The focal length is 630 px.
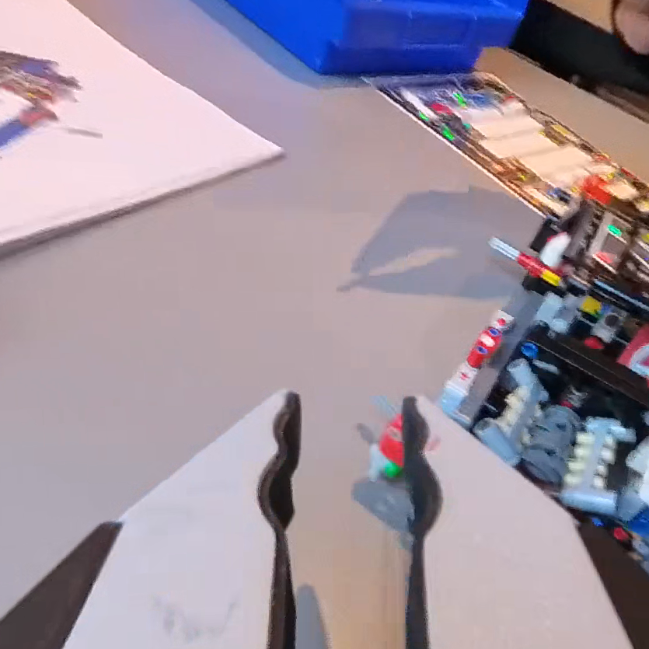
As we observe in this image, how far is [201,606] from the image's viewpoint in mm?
75

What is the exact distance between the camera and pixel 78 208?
29.1cm

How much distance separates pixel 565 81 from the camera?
67.1 centimetres

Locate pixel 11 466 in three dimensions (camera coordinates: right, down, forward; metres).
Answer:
(-0.095, 0.045, 0.188)

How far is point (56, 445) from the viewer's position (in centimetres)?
19.8

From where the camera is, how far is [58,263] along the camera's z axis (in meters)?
0.265

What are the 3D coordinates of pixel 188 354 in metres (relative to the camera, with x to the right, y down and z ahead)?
(-0.052, 0.015, 0.244)

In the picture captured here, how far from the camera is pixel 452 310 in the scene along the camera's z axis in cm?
31.5

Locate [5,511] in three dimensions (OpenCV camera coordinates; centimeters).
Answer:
(-9.2, 5.5, 17.6)

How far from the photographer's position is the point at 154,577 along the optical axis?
80mm

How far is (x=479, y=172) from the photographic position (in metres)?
0.448

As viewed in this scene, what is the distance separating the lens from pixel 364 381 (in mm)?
259
